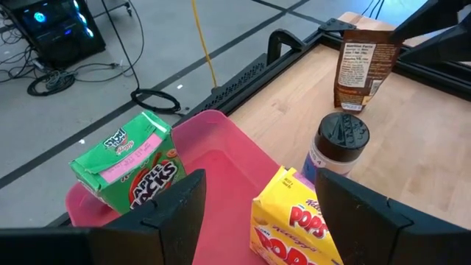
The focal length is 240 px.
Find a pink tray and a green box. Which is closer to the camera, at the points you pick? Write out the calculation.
Pink tray: pixel (216, 149), depth ~ 33.3 cm
Green box: pixel (129, 168), depth ~ 19.0 cm
Depths: 19.0 < 33.3
Answer: green box
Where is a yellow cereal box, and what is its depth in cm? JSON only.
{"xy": [291, 241], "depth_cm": 16.7}
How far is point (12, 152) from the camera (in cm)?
141.2
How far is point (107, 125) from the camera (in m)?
1.523
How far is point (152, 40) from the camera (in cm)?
217.9
